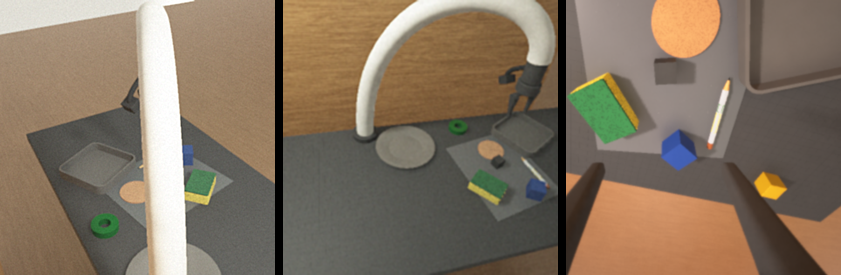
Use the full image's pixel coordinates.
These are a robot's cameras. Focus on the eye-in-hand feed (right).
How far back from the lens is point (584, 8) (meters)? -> Depth: 0.194 m.
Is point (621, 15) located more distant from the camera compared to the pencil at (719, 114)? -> no
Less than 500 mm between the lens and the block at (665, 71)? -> yes
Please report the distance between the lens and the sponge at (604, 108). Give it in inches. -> Its depth is about 9.8 in.
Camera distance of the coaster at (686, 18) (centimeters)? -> Around 23.1 cm.
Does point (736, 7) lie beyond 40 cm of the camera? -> no
